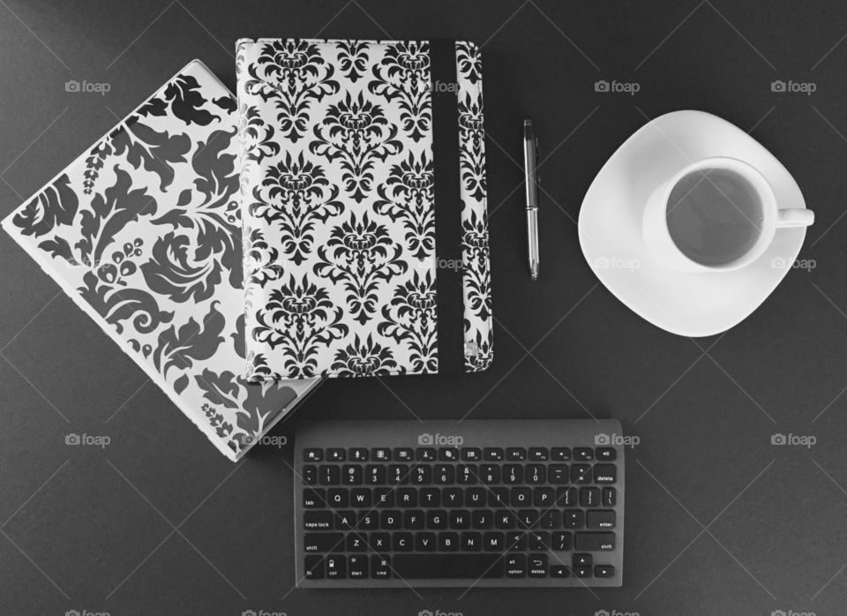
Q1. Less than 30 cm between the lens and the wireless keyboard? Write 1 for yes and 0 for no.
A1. 0

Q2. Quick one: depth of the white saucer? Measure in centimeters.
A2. 61.7 cm.

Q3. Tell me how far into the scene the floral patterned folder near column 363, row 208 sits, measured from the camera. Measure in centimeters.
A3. 58.4 cm.

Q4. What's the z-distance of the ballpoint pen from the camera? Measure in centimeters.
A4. 63.2 cm.

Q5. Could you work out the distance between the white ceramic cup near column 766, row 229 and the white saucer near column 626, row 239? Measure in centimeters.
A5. 10.5 cm.

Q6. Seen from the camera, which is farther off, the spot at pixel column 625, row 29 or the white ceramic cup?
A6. The spot at pixel column 625, row 29.

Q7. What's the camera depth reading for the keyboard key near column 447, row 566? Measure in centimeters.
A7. 61.7 cm.

